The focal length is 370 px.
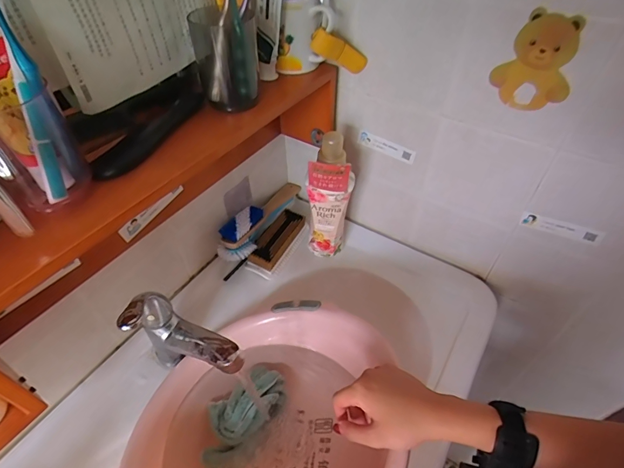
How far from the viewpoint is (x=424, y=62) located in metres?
0.50

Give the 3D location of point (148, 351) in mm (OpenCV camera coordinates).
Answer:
(-257, 186, 588)

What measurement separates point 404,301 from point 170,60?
1.765 feet

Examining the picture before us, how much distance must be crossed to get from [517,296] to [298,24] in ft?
1.89

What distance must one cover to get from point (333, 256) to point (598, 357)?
0.49m

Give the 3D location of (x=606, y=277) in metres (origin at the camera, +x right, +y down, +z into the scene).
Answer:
(0.435, 0.064, 0.551)

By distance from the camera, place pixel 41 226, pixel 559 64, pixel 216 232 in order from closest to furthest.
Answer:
pixel 41 226, pixel 559 64, pixel 216 232

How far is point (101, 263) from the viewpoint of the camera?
0.47m

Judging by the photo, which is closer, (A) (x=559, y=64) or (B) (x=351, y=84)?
(A) (x=559, y=64)

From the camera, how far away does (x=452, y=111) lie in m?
0.53

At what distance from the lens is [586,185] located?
48.7cm

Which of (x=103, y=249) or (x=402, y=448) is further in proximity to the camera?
(x=103, y=249)

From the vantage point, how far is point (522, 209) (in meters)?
0.56

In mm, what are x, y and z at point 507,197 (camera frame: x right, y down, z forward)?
(292, -55, 559)

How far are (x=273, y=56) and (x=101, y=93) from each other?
227 millimetres

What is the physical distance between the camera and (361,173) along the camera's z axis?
27.28 inches

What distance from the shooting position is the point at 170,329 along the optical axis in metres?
0.51

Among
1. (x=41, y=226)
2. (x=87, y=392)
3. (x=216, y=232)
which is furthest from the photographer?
(x=216, y=232)

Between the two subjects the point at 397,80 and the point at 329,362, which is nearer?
the point at 397,80

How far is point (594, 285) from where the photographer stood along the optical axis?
57.2cm

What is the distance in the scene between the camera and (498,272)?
2.159ft

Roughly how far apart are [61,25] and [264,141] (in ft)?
1.28

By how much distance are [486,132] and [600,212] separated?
0.18 metres
